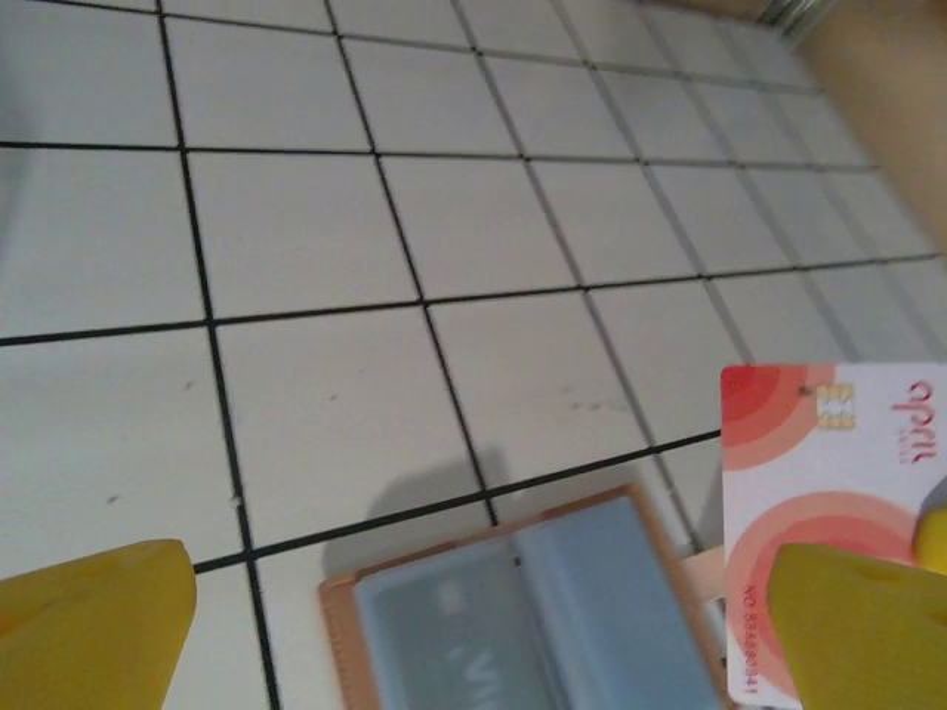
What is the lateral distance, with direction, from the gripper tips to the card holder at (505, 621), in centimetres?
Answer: Right: 1.2 cm
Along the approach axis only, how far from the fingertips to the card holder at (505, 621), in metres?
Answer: 0.089 m
